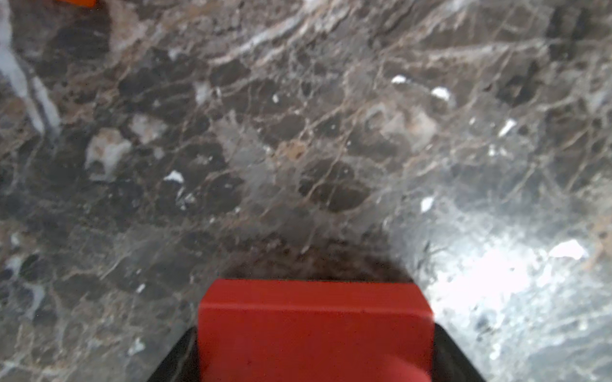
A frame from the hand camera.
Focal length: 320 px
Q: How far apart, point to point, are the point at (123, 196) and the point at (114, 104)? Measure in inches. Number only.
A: 1.0
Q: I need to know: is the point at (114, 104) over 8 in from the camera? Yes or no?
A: no
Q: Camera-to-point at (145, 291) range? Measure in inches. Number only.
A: 4.2
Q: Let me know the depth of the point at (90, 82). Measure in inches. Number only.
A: 3.8
